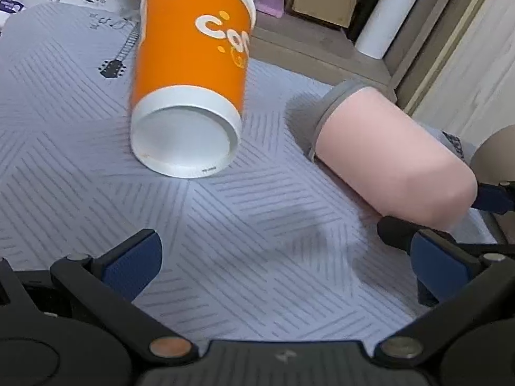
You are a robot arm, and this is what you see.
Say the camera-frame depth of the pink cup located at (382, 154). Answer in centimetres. 24.7 centimetres from the camera.
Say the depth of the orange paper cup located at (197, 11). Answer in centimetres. 22.6 centimetres from the camera.
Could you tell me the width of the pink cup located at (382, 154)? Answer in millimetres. Roughly 61 millimetres.
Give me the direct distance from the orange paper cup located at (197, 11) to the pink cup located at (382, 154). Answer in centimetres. About 14.5 centimetres.
